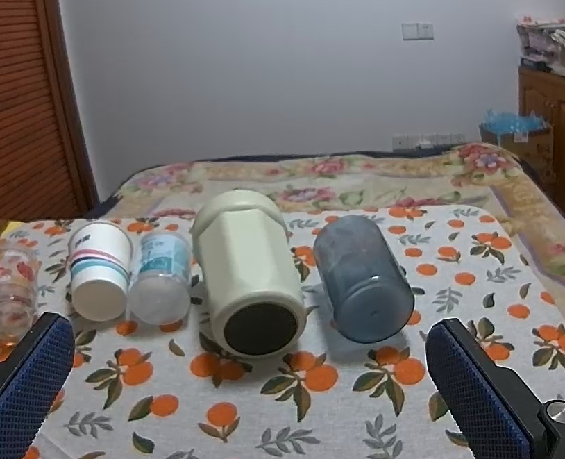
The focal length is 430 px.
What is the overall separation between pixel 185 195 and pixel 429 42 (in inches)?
62.84

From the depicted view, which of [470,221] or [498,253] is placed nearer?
[498,253]

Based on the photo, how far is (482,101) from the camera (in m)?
2.16

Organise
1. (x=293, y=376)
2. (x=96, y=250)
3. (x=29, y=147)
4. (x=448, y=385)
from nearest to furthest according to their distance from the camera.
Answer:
(x=448, y=385)
(x=293, y=376)
(x=96, y=250)
(x=29, y=147)

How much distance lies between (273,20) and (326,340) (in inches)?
82.69

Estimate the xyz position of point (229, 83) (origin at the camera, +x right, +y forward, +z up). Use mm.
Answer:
(-287, 2240, 799)

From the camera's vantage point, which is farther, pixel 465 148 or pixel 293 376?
pixel 465 148

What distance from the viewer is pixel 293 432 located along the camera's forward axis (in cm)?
25.9

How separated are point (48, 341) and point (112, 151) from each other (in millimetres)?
2628

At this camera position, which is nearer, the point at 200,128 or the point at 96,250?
the point at 96,250

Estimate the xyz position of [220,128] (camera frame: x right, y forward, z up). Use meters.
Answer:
(-0.350, 2.358, 0.573)

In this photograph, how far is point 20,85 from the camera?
108.6 cm

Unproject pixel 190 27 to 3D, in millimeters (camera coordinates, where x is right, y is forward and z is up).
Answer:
(-491, 2102, 1096)

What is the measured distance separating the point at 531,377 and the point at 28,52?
4.837ft

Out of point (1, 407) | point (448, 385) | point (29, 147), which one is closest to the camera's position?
point (1, 407)

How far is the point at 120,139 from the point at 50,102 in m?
1.20

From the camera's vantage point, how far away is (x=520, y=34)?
1.95m

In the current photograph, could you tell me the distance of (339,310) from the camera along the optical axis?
31.3 cm

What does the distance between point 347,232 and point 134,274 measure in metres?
0.19

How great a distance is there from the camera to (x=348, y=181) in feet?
4.48

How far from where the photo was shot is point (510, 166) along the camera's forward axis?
1.26 metres

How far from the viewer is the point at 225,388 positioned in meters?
0.30

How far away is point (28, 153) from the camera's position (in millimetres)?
1140
